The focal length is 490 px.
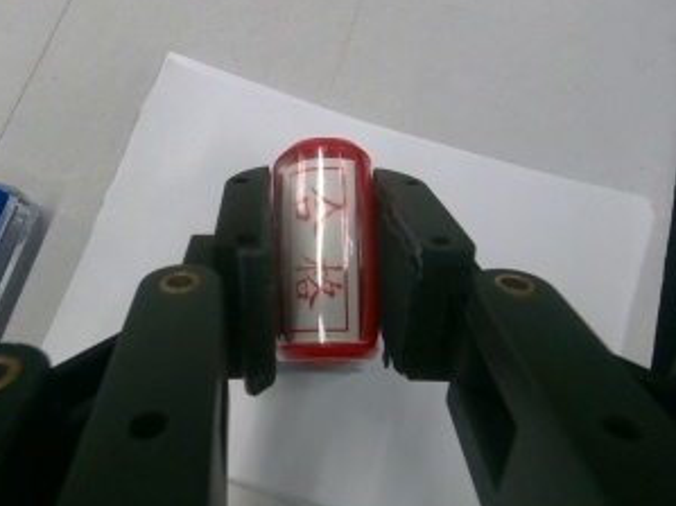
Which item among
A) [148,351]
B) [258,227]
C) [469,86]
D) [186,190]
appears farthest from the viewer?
[469,86]

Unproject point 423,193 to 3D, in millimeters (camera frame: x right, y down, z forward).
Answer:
(17, -12, 104)

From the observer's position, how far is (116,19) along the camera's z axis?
15.4cm

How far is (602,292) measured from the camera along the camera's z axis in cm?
14.8

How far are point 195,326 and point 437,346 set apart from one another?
0.045 meters

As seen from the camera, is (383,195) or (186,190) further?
(186,190)

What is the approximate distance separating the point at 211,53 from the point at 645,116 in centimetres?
13.9

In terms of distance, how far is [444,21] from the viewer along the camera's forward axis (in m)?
0.167

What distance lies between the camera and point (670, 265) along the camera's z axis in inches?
10.14

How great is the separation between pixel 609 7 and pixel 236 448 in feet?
0.606

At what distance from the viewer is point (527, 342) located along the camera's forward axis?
0.069m

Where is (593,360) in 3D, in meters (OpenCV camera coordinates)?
(0.033, 0.014, 0.067)

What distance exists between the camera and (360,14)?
0.164m

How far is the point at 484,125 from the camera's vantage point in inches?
6.25

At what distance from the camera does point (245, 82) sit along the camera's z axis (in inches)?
5.99

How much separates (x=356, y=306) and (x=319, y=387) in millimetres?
40

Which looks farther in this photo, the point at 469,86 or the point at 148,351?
the point at 469,86

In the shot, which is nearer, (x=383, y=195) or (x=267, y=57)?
(x=383, y=195)

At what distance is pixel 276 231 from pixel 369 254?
2.0 centimetres

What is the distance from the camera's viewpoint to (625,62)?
17.0cm

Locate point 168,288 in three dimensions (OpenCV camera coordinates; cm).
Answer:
(-2.7, 0.6, 7.6)

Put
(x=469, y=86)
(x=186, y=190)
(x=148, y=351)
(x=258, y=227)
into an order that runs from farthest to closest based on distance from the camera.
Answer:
(x=469, y=86) → (x=186, y=190) → (x=258, y=227) → (x=148, y=351)

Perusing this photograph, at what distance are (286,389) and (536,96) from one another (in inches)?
4.74
